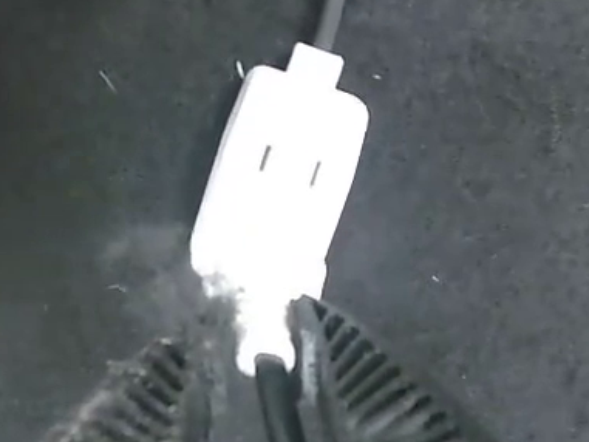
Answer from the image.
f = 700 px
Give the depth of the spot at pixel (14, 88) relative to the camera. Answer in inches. ~6.2 in
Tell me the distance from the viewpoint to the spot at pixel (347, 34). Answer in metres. ~0.162 m
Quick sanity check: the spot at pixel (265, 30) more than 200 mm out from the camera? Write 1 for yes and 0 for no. 0
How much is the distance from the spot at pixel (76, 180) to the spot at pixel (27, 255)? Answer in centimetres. ~2.3 cm
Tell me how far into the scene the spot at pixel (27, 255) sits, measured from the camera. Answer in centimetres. ~17.1 cm
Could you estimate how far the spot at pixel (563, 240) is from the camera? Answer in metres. ~0.187 m
